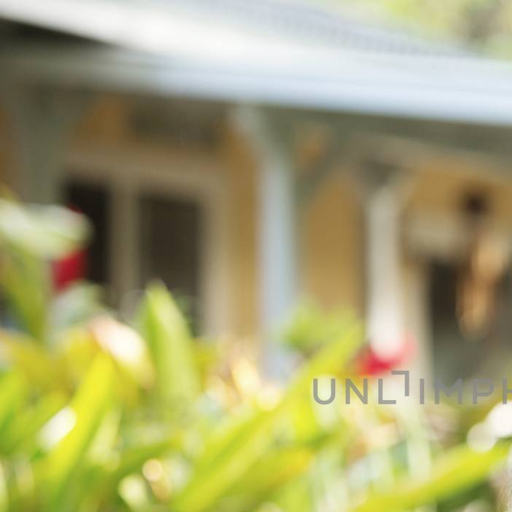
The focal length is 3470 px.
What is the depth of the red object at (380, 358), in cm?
718.4
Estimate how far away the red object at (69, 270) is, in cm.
964.2
